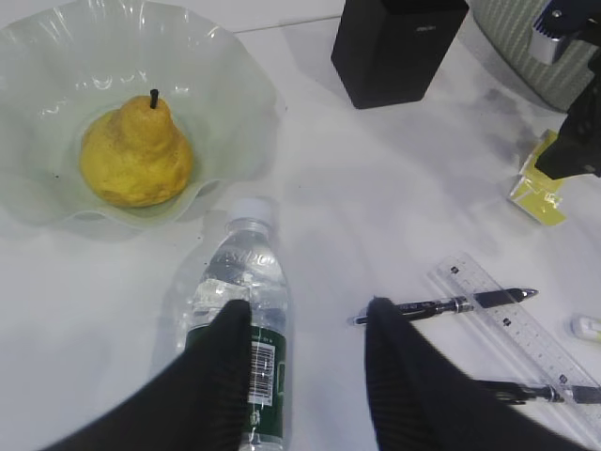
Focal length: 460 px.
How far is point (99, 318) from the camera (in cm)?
29.9
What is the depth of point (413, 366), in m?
0.09
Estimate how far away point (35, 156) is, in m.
0.34
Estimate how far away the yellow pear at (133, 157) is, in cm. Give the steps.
Physical size ≈ 6.8 cm
Opposite edges: (88, 184), (179, 132)
Size in the image = √((179 − 88)² + (184 − 132)²) = 105 px
Distance from the camera = focal length × physical size ÷ size in the image = 460 × 6.8 ÷ 105 = 29.8 cm
